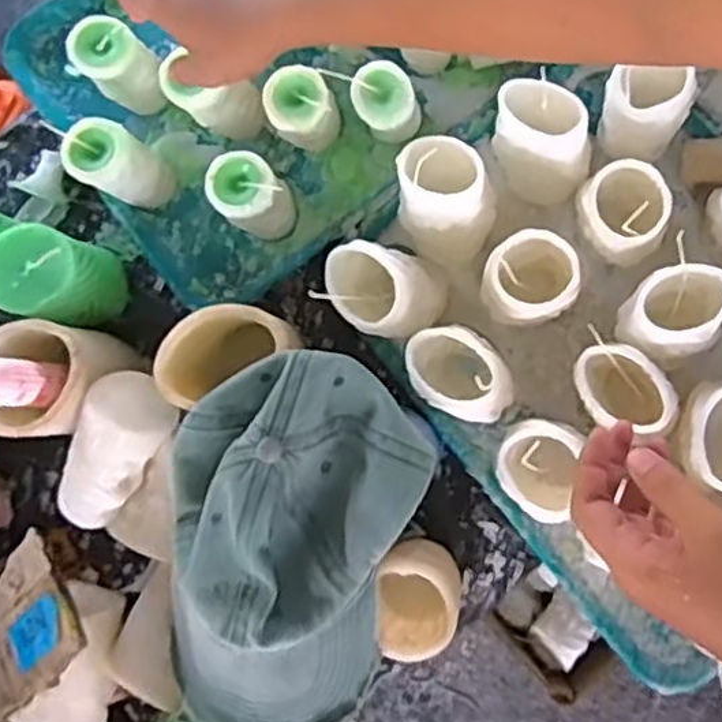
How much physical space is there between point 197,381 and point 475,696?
0.895 meters

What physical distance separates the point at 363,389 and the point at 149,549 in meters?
0.216

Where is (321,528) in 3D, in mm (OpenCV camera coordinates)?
(-23, 111, 597)

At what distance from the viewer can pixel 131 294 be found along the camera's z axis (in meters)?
0.742

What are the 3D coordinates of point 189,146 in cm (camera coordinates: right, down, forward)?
(-15.1, -19.3, 73.6)

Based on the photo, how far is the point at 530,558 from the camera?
2.201 feet

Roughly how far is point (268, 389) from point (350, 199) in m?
0.209

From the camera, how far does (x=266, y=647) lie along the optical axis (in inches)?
23.15

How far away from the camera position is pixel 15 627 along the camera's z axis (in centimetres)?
67.8

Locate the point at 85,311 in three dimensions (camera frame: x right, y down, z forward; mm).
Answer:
(-214, -44, 691)

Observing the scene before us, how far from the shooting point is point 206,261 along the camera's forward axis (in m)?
0.733

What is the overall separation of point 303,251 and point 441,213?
14.0 centimetres

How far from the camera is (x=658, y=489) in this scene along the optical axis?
1.374 ft

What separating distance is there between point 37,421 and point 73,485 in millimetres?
54

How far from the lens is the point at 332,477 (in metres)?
0.605

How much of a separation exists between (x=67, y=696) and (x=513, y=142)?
52.0cm

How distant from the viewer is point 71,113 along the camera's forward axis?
752mm

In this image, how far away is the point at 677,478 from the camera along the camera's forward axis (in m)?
0.414
